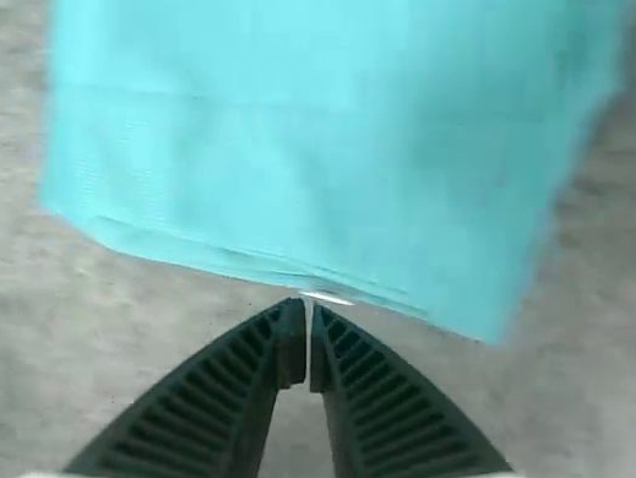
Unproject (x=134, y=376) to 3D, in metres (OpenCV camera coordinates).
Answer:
(-0.074, 0.056, 0.229)

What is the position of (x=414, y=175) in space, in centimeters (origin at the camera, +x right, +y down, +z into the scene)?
(3.5, -2.3, 20.0)

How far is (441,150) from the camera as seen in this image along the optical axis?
19.7 centimetres

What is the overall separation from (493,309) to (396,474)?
0.474 feet

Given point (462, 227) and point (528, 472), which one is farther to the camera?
point (528, 472)

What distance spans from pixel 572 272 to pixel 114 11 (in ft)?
0.624

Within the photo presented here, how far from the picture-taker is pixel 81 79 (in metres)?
0.196

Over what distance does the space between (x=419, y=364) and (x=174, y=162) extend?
0.123 meters

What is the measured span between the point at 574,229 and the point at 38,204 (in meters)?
0.200

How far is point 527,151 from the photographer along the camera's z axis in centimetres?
19.6

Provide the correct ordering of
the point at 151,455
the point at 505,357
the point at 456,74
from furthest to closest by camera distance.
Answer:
the point at 505,357 → the point at 456,74 → the point at 151,455

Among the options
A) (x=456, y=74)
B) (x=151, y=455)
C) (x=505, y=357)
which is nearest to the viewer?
(x=151, y=455)

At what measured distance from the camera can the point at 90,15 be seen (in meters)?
0.190

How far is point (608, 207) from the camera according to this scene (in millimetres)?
201

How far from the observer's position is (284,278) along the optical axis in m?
0.213

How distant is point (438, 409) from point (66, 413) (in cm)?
19.2

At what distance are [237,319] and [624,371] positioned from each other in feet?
0.513

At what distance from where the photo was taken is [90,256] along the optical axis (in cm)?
21.5

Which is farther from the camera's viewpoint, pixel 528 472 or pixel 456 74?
pixel 528 472

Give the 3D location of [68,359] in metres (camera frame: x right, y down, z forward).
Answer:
(-0.100, 0.048, 0.228)

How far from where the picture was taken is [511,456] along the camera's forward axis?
0.233 metres

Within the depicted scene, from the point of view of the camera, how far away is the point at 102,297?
220 mm

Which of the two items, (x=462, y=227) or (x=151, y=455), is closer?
(x=151, y=455)
